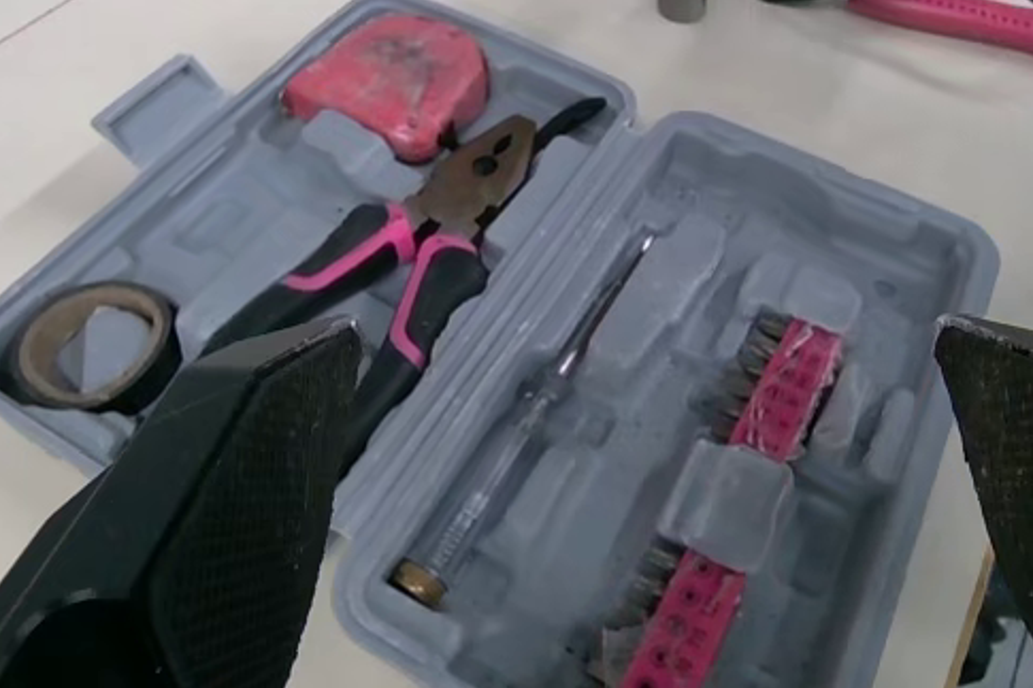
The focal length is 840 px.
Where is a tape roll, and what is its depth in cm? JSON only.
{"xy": [30, 378], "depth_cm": 22.9}
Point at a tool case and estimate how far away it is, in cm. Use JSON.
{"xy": [759, 226], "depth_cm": 27.5}
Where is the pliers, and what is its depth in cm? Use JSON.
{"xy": [433, 228], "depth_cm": 26.5}
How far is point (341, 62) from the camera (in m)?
0.296
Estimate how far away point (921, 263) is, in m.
0.270
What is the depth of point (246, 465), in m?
0.069
